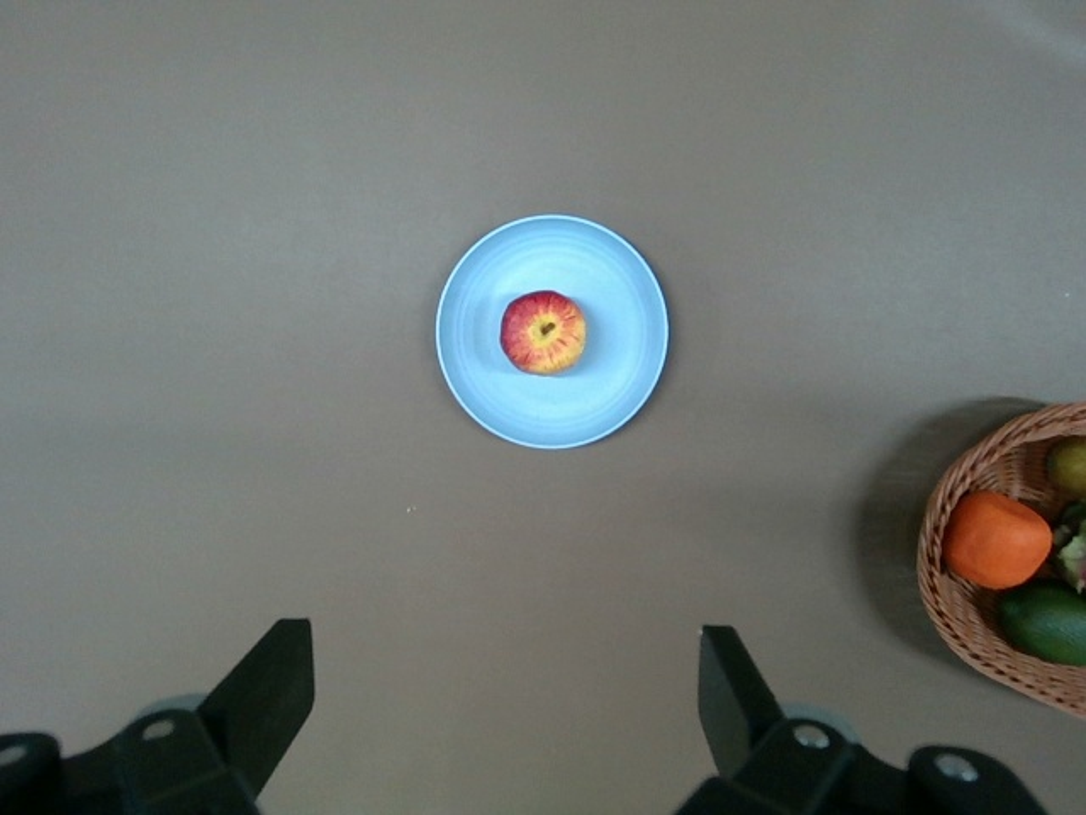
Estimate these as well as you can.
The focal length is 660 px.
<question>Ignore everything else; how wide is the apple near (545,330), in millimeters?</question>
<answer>Best guess: 67 mm.</answer>
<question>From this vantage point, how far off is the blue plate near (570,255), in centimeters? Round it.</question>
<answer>Looks like 57 cm.</answer>
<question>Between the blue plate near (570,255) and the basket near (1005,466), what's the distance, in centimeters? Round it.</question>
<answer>Somewhere around 41 cm.</answer>
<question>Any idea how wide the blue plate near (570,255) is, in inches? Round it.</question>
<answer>I'd say 8 in.</answer>
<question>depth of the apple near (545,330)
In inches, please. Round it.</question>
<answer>21 in, roughly.</answer>
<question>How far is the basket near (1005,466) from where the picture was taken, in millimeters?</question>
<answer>555 mm from the camera.</answer>
